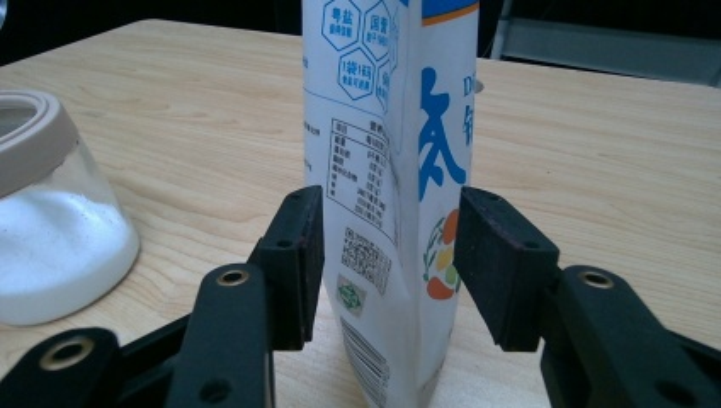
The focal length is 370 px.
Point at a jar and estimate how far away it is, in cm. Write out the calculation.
Location: (68, 235)
Opposite edges: (69, 116), (69, 313)
Span in pixels = 313 - 116 = 197 px
True span: about 9.9 cm
Distance = focal length * true span / span in pixels = 370 * 9.9 / 197 = 18.6 cm
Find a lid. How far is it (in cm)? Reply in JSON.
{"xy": [38, 131], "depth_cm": 15.2}
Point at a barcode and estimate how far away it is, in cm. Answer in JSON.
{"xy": [364, 259], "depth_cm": 11.7}
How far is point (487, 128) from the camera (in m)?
0.32
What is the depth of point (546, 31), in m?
1.36
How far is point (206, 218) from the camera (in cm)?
24.4
